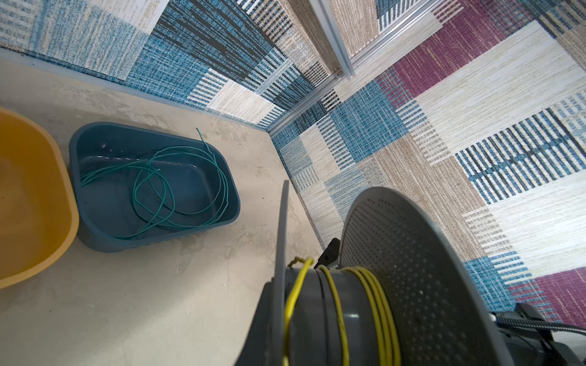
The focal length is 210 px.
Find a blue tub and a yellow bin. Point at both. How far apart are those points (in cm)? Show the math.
Blue tub: pixel (104, 144), depth ≈ 29.8 cm
Yellow bin: pixel (39, 216), depth ≈ 22.9 cm
Offset across the image ≈ 8.8 cm
Depth offset = 29.8 - 22.9 = 6.9 cm
Straight-line distance = √(offset across the image² + depth offset²) = √(8.8² + 6.9²) = 11.2 cm
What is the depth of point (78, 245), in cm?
24.9
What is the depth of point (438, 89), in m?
0.64
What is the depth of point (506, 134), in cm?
56.4
